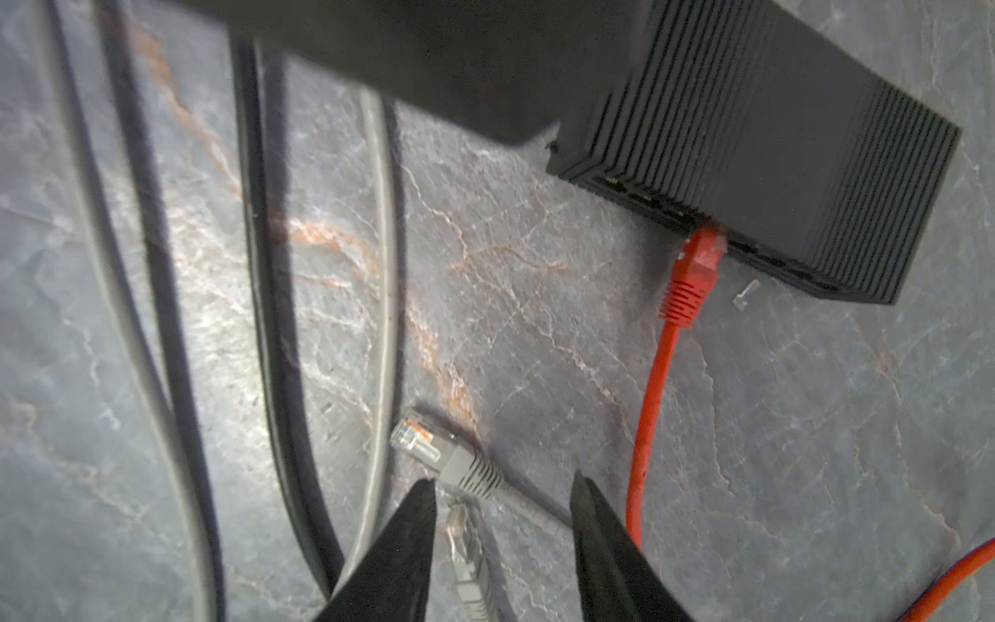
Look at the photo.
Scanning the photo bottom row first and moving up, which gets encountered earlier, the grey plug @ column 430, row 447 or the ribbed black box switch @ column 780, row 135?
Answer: The grey plug.
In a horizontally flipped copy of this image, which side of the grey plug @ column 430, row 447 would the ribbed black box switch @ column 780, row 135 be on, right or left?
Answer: Left.
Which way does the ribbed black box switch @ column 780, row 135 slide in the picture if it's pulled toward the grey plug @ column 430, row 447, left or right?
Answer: Left.
